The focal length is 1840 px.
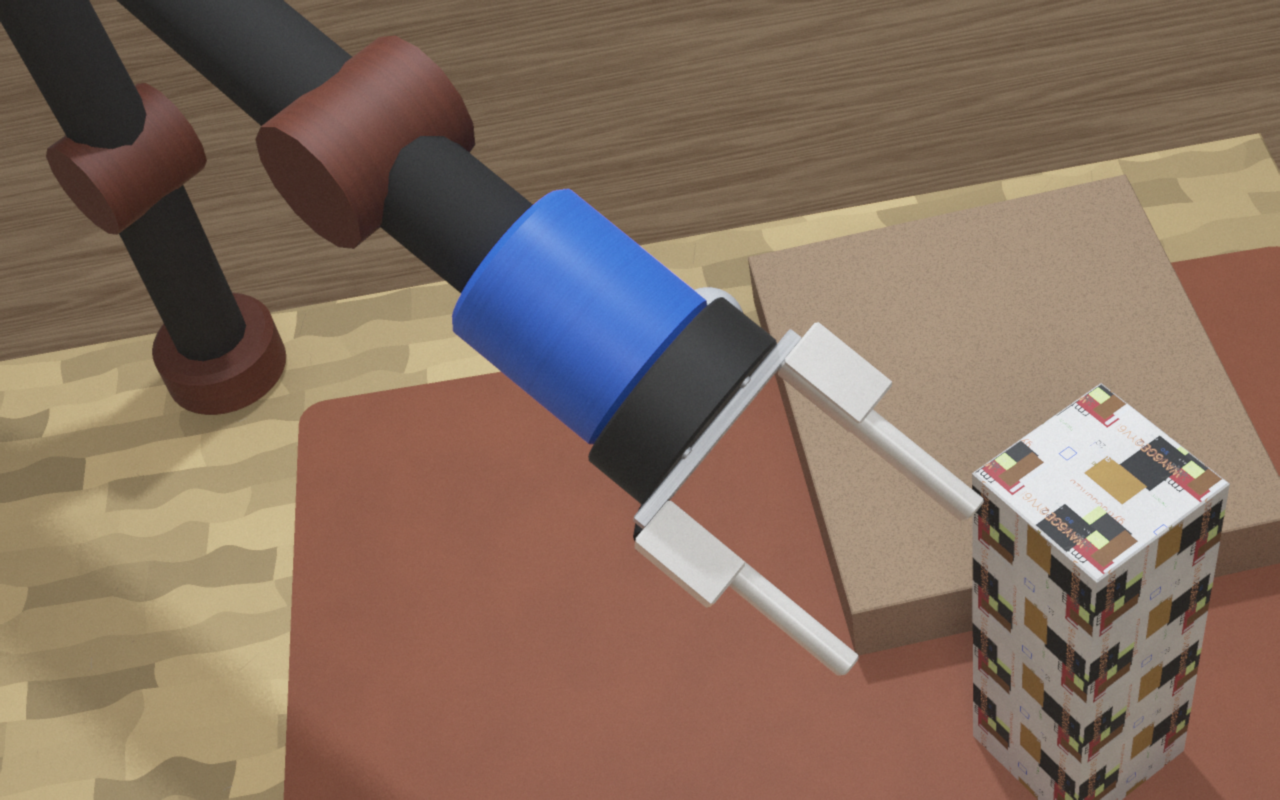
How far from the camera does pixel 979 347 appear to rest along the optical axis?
991 millimetres

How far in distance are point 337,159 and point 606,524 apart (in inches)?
14.95

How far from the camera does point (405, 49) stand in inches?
27.12

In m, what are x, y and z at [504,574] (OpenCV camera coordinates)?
(-0.073, 0.094, 0.988)

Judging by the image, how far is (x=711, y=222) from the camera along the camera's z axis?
2013mm

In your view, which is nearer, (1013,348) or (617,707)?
(617,707)

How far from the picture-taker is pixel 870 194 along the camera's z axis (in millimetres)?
2006

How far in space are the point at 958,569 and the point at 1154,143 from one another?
122.0 cm

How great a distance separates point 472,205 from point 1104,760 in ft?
1.24

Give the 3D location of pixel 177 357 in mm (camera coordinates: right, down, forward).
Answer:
(-272, -25, 1080)

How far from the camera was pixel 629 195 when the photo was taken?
2.06 meters

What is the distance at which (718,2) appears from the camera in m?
2.26

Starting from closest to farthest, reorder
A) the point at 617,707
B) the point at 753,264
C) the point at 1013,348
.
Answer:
the point at 617,707 < the point at 1013,348 < the point at 753,264

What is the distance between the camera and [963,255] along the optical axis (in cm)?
103.6

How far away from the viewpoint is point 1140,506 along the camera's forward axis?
27.81 inches

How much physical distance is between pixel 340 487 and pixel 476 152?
3.771 ft

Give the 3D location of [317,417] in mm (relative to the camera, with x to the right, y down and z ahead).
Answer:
(-190, 10, 1080)

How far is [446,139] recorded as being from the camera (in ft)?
2.26

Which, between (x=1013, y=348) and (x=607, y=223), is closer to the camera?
(x=607, y=223)

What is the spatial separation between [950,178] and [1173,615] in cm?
129.8

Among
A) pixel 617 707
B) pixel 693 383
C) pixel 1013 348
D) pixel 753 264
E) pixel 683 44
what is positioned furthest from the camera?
pixel 683 44

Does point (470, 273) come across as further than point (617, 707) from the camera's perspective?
No

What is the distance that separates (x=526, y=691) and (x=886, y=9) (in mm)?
1451
